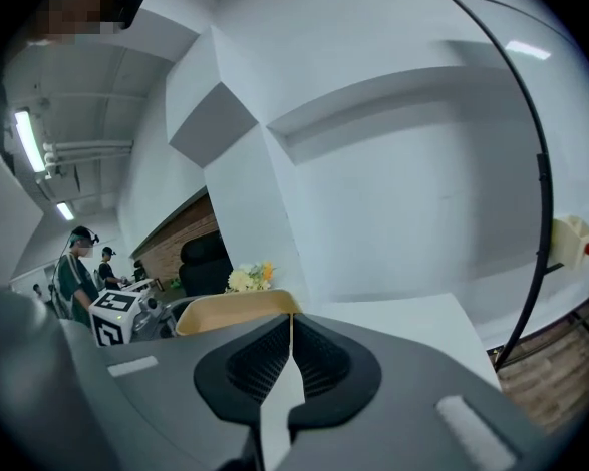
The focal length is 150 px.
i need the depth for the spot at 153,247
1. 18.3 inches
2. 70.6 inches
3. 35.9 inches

2. 70.6 inches

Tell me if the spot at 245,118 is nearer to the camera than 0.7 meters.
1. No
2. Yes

2. Yes

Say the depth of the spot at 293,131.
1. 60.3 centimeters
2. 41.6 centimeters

1. 60.3 centimeters

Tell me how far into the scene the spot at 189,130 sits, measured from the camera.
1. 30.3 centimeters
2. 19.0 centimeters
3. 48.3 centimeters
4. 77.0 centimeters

3. 48.3 centimeters

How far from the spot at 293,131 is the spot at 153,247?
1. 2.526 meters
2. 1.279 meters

1. 2.526 meters

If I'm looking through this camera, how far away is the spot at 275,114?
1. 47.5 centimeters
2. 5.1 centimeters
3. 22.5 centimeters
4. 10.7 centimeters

1. 47.5 centimeters

